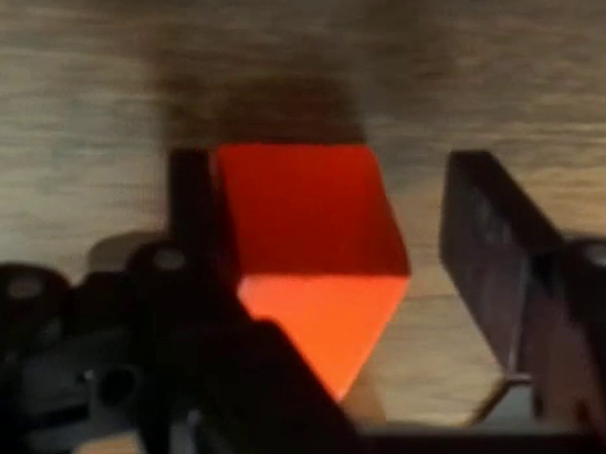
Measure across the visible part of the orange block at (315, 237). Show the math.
Actual span ≈ 4.6 cm
Endpoints: (298, 146), (344, 392)
Apparent span = √((344 - 298)² + (392 - 146)²) = 250 px
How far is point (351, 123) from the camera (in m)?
0.170
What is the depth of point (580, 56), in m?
0.165
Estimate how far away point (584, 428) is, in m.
0.097
